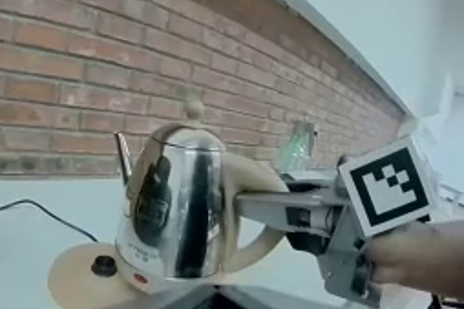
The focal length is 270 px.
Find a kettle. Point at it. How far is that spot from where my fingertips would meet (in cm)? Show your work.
Where the fingertips would meet: at (233, 271), depth ≈ 11.0 cm
Kettle: at (181, 222), depth ≈ 28.0 cm
Ahead = object depth − fingertip depth = 28.0 − 11.0 = 17.0 cm
Right of the fingertips ≈ -4.2 cm
Down from the fingertips ≈ 2.7 cm
Distance = √(ahead² + right² + down²) = √(17.0² + (-4.2)² + 2.7²) = 17.7 cm
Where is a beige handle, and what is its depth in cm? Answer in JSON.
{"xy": [247, 174], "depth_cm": 30.4}
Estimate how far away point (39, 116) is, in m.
0.576
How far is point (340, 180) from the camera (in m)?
0.253
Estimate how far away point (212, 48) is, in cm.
84.3
